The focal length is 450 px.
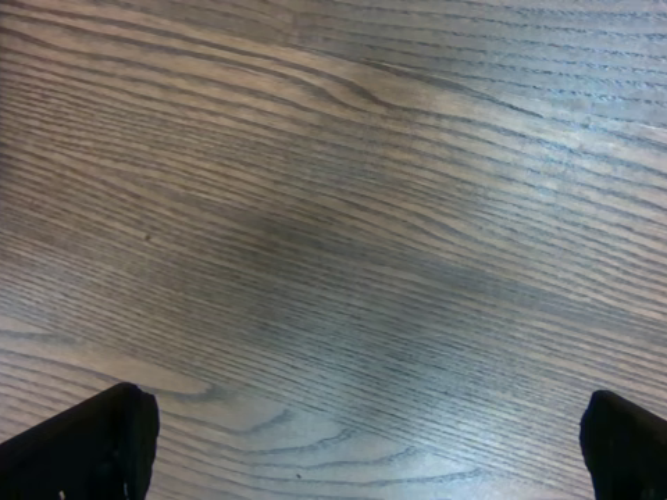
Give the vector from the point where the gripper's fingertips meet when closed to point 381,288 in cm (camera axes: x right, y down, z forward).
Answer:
(1.6, -1.7, 10.5)

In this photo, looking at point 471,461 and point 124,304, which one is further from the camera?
point 124,304

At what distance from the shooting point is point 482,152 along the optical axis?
0.179 meters

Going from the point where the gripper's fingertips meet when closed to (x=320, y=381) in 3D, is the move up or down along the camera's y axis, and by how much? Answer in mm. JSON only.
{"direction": "down", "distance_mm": 29}

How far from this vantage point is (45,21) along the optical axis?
0.210 metres

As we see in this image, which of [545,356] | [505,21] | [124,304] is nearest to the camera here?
[505,21]

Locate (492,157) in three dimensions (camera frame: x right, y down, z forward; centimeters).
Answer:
(6.5, -3.7, 17.9)

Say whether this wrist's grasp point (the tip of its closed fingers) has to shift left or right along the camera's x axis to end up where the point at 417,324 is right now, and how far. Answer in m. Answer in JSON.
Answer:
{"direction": "right", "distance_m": 0.032}

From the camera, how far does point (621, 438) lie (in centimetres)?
7.8

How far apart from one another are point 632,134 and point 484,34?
6.9cm

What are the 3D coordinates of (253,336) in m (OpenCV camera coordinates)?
(-0.038, 0.042, 0.219)

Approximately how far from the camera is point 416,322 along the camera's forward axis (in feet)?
0.655

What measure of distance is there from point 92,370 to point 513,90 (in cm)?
24.4

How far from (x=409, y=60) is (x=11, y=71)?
184mm

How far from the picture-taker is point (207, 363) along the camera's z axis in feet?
0.746

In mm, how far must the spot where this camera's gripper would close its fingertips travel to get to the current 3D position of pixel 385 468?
144

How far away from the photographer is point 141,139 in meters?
0.211

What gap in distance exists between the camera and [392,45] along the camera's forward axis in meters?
0.179

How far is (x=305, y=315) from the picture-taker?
0.211 metres

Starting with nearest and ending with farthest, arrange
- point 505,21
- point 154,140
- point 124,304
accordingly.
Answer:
point 505,21
point 154,140
point 124,304

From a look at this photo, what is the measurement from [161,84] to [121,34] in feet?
0.090

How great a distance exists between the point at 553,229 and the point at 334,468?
0.154 meters

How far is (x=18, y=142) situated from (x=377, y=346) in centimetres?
19.7

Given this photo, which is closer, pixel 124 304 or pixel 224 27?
pixel 224 27

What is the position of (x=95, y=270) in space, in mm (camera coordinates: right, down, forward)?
(-117, 10, 231)

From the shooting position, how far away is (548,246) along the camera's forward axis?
0.592 feet

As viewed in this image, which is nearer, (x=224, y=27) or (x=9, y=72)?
(x=224, y=27)
